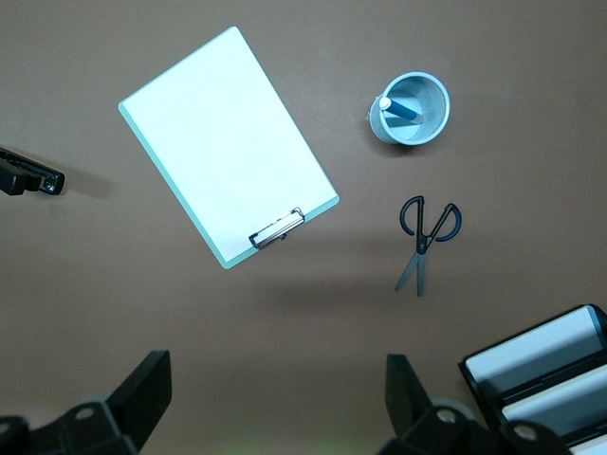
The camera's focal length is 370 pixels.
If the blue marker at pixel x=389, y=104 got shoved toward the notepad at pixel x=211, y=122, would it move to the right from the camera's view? no
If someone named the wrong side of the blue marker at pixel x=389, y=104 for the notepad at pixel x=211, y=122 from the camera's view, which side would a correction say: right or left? left
